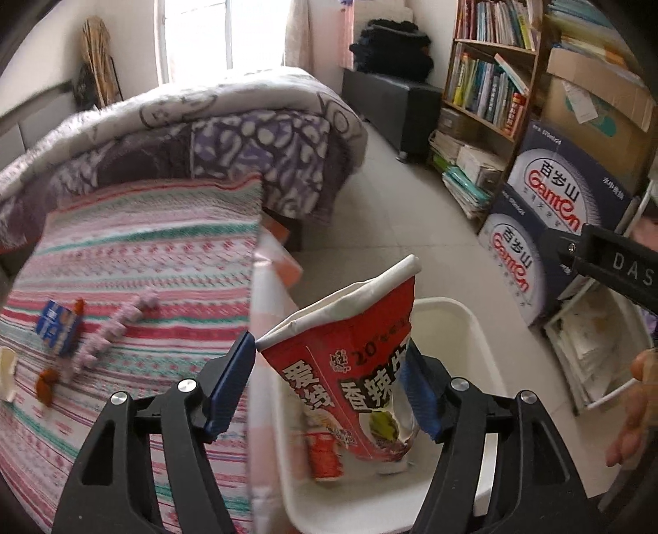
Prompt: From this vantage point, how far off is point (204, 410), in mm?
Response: 63 millimeters

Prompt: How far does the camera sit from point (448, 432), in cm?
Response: 5.6 centimeters

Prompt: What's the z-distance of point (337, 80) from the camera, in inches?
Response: 75.0 inches

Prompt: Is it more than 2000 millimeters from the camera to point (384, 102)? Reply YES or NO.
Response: NO

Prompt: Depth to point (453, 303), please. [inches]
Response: 10.4 inches

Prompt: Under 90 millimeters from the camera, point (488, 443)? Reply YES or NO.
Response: NO

